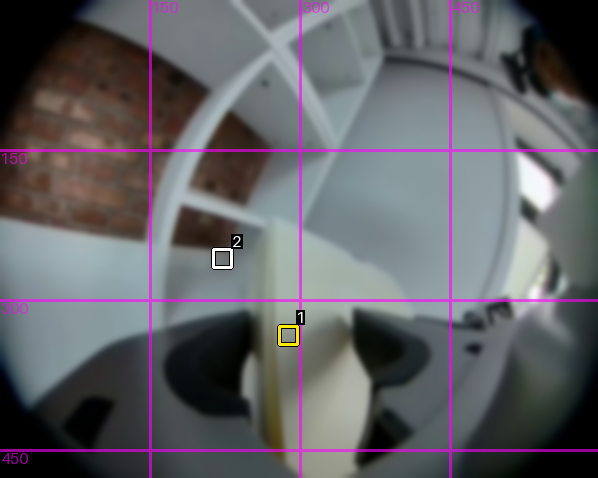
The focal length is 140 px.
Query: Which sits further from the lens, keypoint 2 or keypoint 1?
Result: keypoint 2
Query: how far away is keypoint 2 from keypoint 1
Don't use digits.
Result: twenty inches
